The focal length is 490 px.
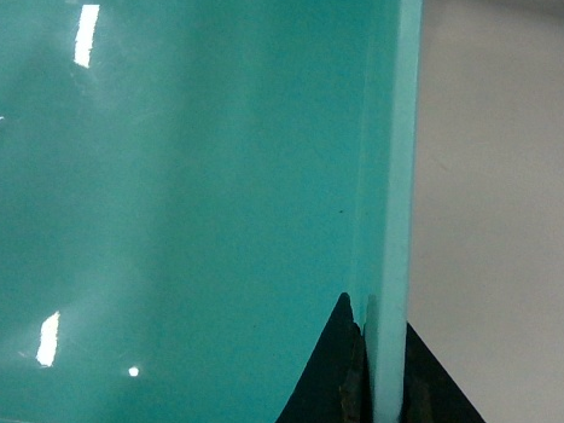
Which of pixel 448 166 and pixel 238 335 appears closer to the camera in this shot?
pixel 238 335

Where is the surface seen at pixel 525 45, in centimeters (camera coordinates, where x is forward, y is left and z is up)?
(34.8, -18.4, 12.5)

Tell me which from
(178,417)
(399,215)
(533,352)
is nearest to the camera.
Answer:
(399,215)

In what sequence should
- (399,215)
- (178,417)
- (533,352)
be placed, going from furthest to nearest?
1. (533,352)
2. (178,417)
3. (399,215)

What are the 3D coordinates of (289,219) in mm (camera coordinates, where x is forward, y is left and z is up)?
(180, -3, -3)

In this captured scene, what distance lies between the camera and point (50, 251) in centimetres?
18.8

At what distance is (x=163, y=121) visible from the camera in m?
0.192

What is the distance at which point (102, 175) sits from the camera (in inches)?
7.52

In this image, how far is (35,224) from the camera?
19.0 centimetres

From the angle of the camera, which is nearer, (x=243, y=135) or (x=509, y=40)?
(x=243, y=135)

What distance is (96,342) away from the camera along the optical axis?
0.590 ft

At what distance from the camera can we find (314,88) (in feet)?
0.610

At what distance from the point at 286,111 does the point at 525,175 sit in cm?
20.8

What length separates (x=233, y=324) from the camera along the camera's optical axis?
17.6 centimetres

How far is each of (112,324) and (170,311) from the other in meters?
0.021

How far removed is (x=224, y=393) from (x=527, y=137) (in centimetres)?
27.0

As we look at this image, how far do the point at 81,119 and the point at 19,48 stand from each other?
0.039 meters

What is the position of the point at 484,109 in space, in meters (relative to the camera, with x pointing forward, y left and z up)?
(0.332, -0.144, 0.073)

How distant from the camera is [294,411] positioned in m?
0.068

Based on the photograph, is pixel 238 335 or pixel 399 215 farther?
pixel 238 335

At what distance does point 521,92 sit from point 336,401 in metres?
0.334

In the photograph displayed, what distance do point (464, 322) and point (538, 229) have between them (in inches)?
3.16

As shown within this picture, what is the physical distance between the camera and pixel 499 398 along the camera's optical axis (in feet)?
0.905
